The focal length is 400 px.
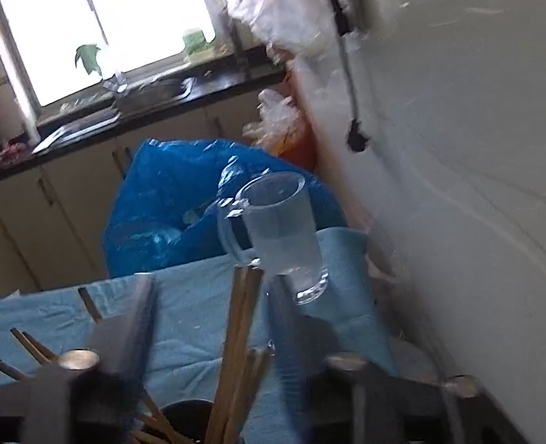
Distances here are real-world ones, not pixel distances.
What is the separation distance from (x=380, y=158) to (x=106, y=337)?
589 millimetres

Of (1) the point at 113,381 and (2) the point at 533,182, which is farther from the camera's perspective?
(2) the point at 533,182

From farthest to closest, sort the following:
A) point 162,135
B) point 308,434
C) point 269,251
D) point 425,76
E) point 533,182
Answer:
1. point 162,135
2. point 269,251
3. point 425,76
4. point 533,182
5. point 308,434

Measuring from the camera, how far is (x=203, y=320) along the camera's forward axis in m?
0.51

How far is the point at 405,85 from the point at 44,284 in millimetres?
1901

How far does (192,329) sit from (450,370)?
0.37 m

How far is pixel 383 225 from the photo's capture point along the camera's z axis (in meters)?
0.73

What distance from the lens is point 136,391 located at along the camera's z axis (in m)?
0.07

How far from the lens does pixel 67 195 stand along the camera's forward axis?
4.923 ft

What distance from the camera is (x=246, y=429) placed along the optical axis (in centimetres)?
35.6

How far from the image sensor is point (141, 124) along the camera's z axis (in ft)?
4.62

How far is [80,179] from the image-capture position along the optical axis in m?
1.47

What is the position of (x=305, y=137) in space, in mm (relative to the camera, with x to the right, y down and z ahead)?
(111, -276, 1281)

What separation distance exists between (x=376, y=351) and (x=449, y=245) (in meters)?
0.15

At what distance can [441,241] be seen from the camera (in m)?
0.46

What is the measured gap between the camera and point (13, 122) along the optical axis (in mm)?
1790

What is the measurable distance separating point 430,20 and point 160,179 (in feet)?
2.17

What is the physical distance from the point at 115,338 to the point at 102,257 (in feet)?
5.77

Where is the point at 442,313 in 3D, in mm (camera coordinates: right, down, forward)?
(237, 128, 501)

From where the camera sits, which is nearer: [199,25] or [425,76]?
[425,76]

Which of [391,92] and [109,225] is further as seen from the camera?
[109,225]

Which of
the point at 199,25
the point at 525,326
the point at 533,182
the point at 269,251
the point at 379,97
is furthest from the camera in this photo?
the point at 199,25

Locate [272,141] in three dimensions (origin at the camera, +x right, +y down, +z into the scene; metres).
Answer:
(0.000, -0.255, 1.246)
